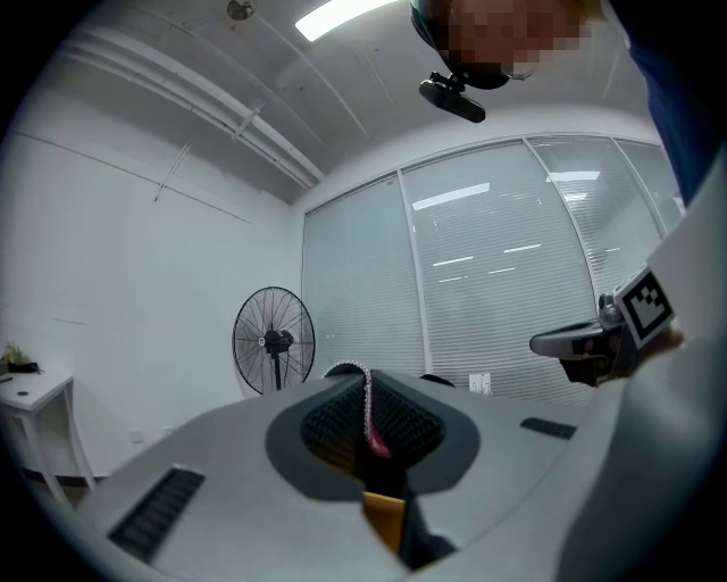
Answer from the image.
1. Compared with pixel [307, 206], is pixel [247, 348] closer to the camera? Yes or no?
Yes
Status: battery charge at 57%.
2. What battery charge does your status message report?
57%
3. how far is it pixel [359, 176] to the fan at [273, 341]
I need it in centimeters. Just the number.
157.8
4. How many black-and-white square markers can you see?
One
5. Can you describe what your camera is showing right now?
A wide fisheye view from a gripper shows a white room with frosted or blind-covered glass panels, a black standing fan, a white table at the left, and a person leaning in from the upper right.
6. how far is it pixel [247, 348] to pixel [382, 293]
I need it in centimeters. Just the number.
97.6
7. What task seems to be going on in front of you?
Someone seems to be using hand-held grippers to handle an item with a beaded or braided edge.
